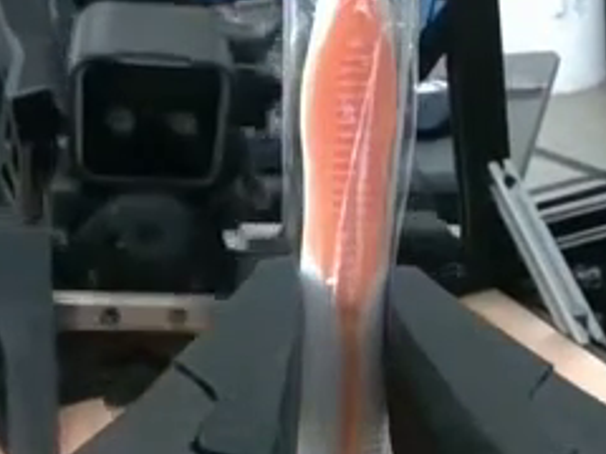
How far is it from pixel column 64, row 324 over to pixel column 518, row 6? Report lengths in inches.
204.3
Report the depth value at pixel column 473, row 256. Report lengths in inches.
26.7
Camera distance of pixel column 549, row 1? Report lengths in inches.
199.0
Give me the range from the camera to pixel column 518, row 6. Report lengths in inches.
198.0
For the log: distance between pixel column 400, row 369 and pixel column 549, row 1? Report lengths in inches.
211.8
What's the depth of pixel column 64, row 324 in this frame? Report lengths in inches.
9.1
